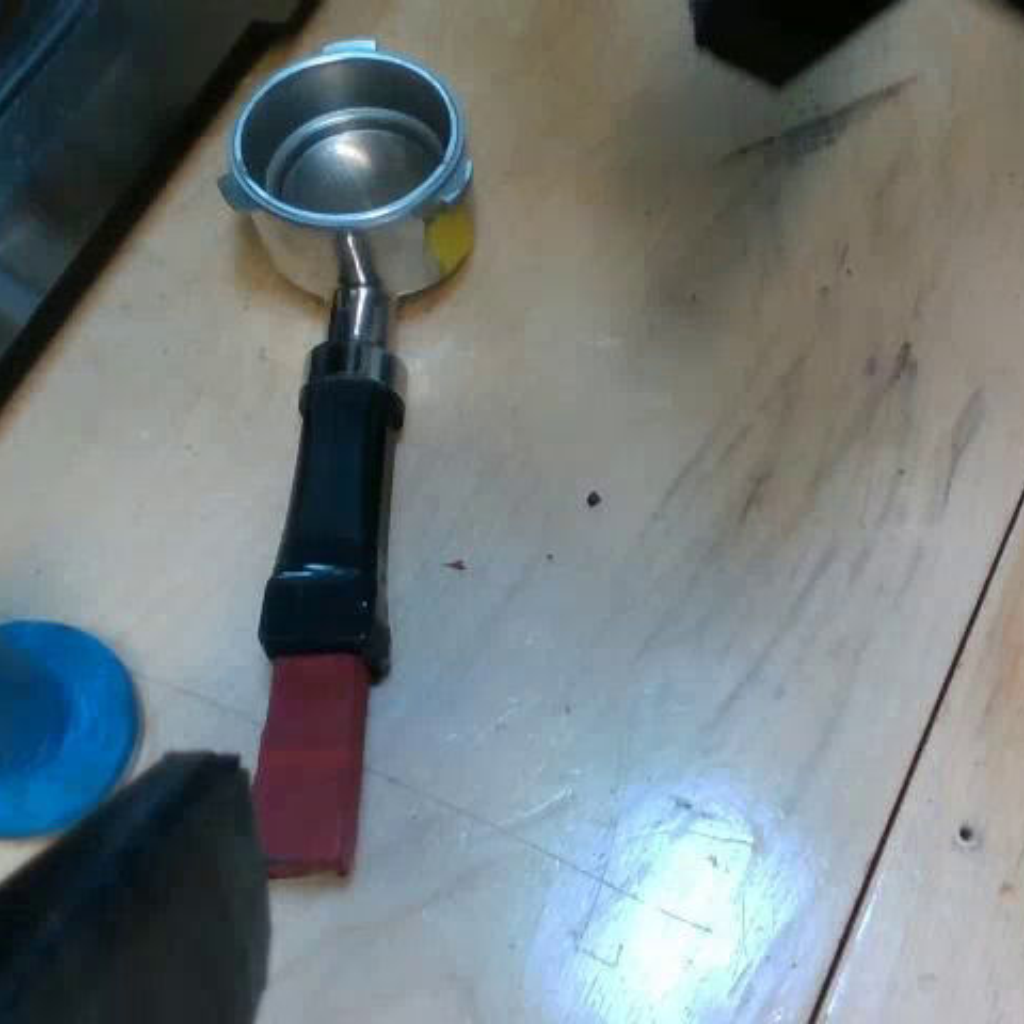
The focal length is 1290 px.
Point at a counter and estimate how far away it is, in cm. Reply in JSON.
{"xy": [781, 536], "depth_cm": 33.7}
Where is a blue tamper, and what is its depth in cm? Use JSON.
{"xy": [22, 726], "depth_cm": 27.2}
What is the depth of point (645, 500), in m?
0.339
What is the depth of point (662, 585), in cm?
33.0
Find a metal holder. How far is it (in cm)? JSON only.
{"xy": [340, 461], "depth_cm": 31.2}
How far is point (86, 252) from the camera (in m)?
0.357
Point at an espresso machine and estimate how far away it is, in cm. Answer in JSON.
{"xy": [13, 169], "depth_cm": 30.6}
